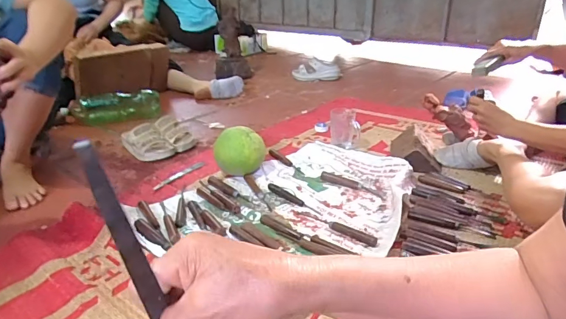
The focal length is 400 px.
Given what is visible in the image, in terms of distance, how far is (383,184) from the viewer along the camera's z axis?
1.020m

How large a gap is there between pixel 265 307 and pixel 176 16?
7.732 feet

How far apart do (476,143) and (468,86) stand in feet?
3.366

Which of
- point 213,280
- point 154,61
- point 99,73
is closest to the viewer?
point 213,280

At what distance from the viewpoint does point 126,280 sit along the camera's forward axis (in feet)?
2.290

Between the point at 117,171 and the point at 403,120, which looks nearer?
the point at 117,171

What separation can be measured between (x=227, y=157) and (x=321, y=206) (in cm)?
26.5

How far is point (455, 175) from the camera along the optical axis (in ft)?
3.520

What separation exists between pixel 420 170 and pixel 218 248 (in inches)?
35.86

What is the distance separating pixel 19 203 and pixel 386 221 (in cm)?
80.6

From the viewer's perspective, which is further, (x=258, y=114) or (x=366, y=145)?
(x=258, y=114)

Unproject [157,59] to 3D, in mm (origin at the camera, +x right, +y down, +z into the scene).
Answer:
(-503, -403, 1610)

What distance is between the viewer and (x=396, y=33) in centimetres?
244.2

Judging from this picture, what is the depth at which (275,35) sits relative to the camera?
2694 mm

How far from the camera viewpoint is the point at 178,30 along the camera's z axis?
2434 mm

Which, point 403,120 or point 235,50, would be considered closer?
point 403,120

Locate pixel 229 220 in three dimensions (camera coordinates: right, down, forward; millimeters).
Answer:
(-116, 130, 859)

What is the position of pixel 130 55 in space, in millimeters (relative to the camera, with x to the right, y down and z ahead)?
(-558, -382, 1465)

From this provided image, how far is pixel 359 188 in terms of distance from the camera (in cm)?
100.3

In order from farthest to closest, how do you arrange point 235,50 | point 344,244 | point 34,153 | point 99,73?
1. point 235,50
2. point 99,73
3. point 34,153
4. point 344,244

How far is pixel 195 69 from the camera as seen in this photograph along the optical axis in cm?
218.1

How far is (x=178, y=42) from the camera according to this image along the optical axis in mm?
2473

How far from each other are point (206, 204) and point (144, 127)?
0.385m
